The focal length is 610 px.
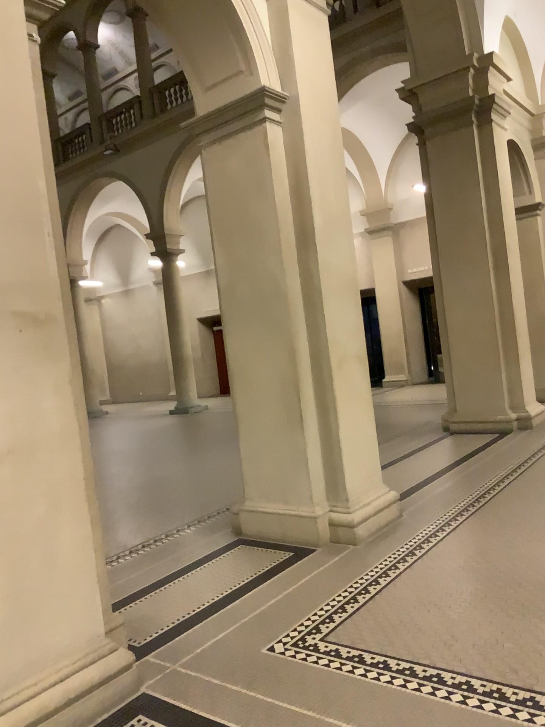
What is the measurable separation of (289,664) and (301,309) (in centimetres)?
238

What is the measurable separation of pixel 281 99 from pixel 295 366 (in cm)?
193

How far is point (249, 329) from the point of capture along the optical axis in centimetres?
452

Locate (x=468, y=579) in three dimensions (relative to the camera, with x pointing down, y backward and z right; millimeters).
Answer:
(1245, -3367, 1097)

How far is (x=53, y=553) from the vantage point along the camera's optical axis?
8.25 ft

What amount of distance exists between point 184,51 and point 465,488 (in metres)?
4.05

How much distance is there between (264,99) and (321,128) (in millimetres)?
474

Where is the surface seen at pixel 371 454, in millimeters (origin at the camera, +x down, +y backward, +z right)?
(761, -4664, 775)

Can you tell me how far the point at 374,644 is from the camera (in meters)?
2.78

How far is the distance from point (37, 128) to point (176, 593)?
266 centimetres

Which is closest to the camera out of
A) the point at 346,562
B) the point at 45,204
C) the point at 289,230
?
the point at 45,204

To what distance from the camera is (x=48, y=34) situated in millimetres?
2908

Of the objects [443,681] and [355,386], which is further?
[355,386]

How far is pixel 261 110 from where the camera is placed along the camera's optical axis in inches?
171

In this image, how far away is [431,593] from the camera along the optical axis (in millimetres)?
3244

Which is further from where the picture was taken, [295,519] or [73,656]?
[295,519]

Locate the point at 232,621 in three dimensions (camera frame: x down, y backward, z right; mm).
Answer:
(1402, -3186, -203)

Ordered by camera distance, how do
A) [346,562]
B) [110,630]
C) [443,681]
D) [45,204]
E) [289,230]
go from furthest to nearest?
[289,230] → [346,562] → [110,630] → [45,204] → [443,681]

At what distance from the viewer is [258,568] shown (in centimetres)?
394

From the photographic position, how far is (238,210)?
14.7 feet

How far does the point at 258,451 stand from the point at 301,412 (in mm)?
476

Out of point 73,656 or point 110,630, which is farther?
point 110,630

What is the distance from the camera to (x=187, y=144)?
4758 millimetres
